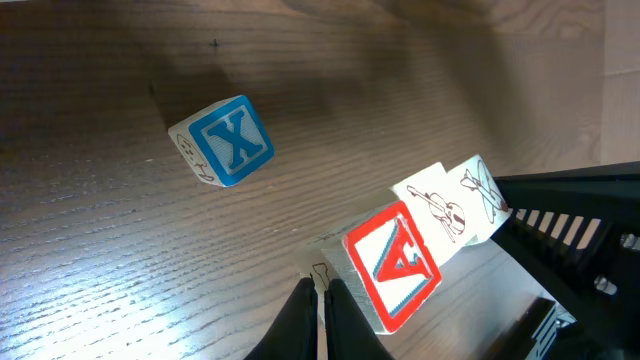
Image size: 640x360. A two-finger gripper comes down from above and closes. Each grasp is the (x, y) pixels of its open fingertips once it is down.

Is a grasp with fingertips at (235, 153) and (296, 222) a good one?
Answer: No

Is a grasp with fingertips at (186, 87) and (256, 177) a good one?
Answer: Yes

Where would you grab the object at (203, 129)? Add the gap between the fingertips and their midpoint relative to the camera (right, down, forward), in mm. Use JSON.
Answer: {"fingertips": [[191, 82], [251, 185]], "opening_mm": 57, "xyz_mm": [-48, -21, 157]}

